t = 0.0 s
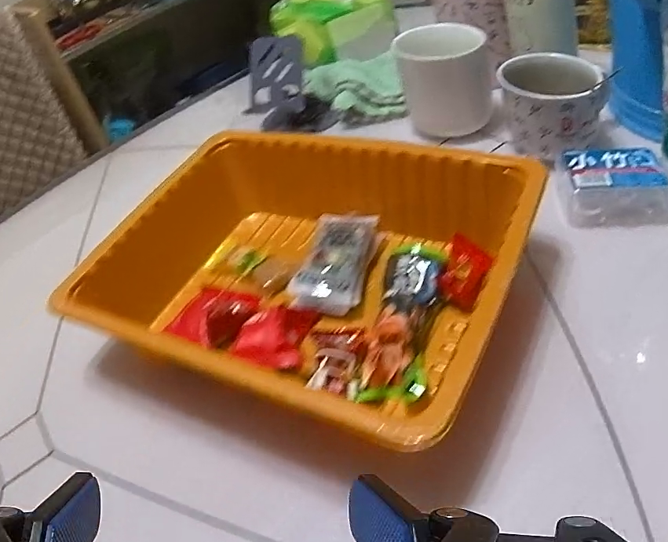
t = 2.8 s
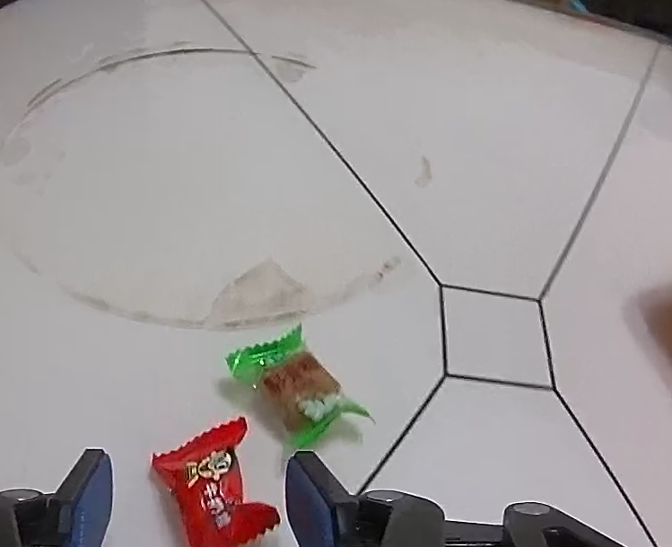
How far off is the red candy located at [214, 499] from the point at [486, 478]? 9.4 centimeters.
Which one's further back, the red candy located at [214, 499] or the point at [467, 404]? The point at [467, 404].
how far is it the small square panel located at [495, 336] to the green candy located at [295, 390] 9.3 centimeters.
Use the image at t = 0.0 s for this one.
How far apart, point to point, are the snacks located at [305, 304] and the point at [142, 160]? 35.7 centimeters.
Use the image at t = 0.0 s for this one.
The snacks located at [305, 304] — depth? 38.0 centimeters.
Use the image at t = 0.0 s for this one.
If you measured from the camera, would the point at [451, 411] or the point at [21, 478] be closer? The point at [451, 411].
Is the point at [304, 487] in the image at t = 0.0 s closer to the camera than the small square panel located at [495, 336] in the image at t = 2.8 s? Nope.
